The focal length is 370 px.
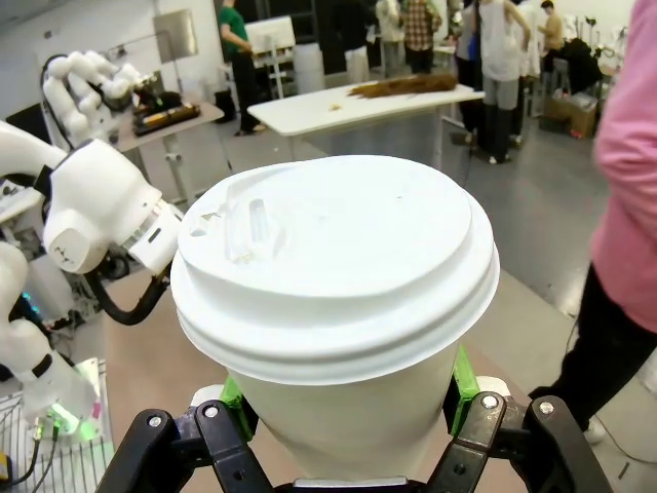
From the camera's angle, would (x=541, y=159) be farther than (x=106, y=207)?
Yes

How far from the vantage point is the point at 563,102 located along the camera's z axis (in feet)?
11.36

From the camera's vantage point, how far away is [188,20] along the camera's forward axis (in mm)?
4771

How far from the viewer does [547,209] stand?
2.39 m

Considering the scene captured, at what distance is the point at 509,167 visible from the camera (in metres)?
2.94

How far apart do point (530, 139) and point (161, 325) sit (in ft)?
12.87

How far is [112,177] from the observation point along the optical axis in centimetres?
37.5

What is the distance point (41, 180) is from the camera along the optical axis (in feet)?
1.40

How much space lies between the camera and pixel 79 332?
2.07 metres

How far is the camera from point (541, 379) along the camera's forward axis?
4.566 feet

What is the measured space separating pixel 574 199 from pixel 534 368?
1688 millimetres

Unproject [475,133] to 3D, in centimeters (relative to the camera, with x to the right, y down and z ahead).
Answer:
(139.4, -115.5, 324.1)

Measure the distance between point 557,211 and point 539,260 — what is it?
65.3cm

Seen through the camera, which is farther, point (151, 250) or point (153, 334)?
point (153, 334)

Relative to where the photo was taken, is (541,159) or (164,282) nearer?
(164,282)

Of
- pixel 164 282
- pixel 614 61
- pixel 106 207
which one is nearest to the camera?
pixel 106 207

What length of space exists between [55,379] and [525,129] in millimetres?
4445

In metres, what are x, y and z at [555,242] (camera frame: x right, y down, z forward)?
(1.448, -0.077, 2.087)

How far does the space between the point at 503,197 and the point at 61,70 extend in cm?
294.8

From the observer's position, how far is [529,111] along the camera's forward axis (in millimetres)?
3988

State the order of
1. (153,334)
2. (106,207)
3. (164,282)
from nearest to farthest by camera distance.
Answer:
(106,207) < (164,282) < (153,334)

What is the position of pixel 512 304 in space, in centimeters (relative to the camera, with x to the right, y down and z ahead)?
(94.0, 25.3, 174.8)

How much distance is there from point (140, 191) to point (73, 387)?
0.53 meters
